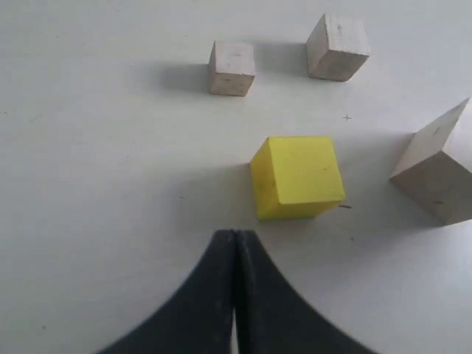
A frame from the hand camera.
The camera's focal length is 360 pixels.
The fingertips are 0.20 metres off the table.
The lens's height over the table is 0.32 metres.
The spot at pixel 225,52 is 0.04 metres above the table.
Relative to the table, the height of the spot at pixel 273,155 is 0.06 metres.
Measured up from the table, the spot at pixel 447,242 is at 0.00 metres.
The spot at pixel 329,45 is 0.05 metres above the table.
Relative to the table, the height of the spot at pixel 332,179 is 0.06 metres.
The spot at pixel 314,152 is 0.06 metres above the table.
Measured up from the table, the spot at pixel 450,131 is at 0.08 metres.
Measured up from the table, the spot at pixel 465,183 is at 0.07 metres.
